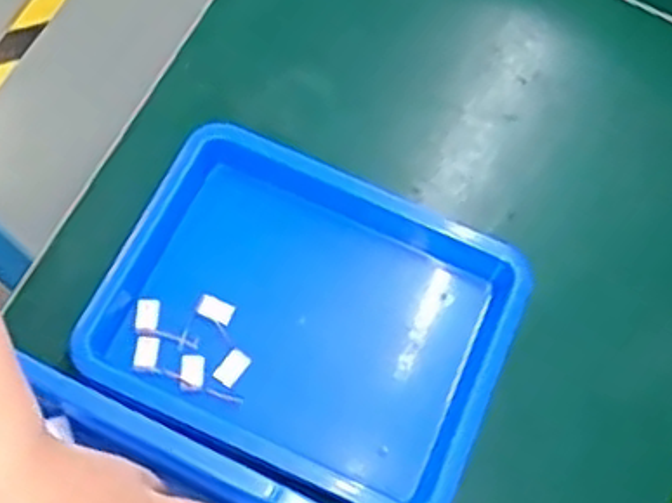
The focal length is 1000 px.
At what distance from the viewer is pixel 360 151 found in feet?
2.082

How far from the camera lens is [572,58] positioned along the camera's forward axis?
68.4cm

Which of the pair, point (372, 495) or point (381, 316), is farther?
point (381, 316)

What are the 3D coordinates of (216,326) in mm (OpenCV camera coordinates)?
(-68, 43, 566)

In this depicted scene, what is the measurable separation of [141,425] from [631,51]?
16.61 inches

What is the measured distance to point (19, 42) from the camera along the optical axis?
1.535 m

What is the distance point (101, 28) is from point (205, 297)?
1236 mm

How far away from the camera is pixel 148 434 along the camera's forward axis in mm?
501

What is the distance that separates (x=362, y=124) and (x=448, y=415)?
204 millimetres

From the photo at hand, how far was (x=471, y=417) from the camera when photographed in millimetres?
531

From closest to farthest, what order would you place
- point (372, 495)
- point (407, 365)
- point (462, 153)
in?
point (372, 495)
point (407, 365)
point (462, 153)

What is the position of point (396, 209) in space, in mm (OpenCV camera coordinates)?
(36, -25, 591)

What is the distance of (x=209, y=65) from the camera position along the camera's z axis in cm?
65.1

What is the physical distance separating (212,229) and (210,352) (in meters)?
0.075

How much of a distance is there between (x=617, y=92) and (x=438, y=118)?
127mm

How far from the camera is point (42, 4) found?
1530 mm

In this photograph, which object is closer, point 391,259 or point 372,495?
point 372,495

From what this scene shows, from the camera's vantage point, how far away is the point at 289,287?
582 mm

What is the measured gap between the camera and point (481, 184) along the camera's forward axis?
2.082ft

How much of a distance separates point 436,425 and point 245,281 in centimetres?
13.5

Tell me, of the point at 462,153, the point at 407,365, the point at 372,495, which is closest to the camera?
the point at 372,495

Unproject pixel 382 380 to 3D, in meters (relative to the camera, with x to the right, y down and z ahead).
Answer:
(0.026, 0.073, 0.566)

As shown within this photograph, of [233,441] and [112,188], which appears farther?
[112,188]
